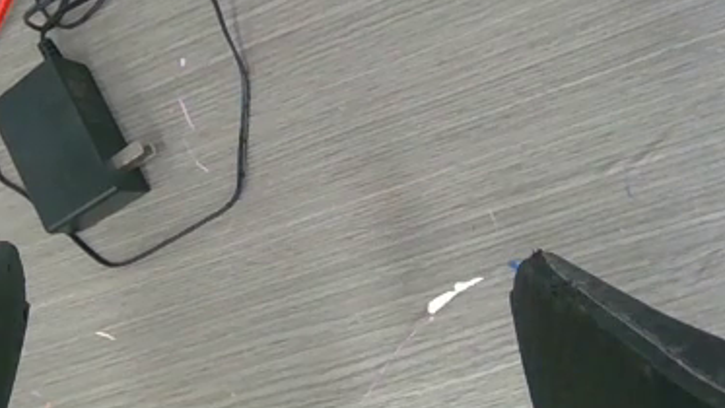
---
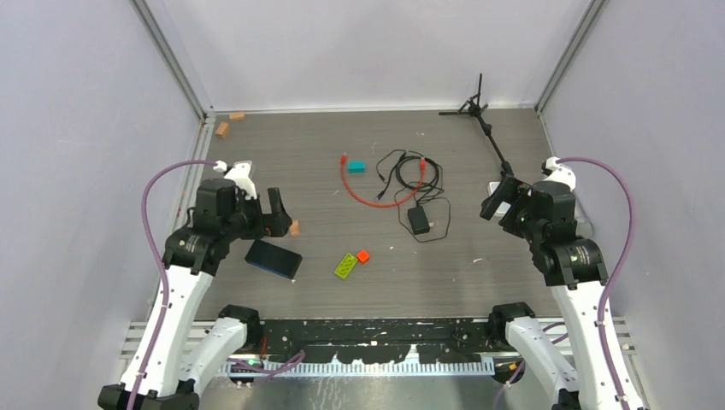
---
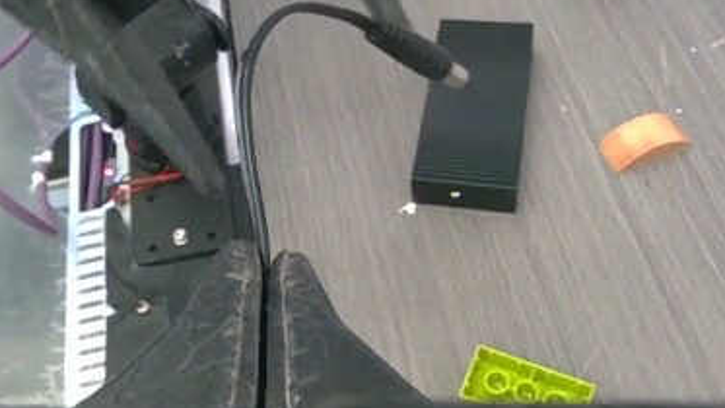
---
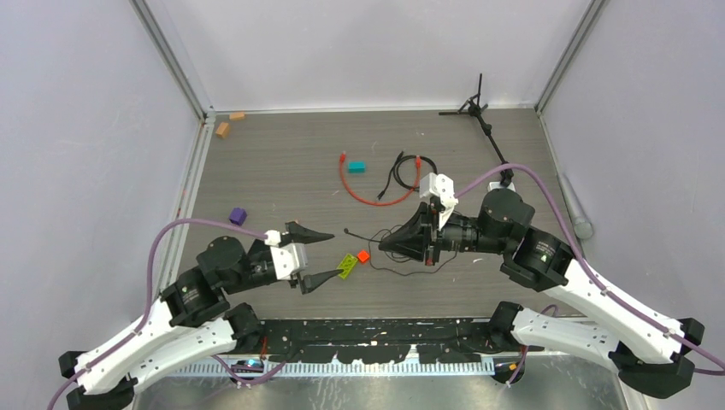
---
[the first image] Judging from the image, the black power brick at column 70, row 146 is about 0.076 m long.
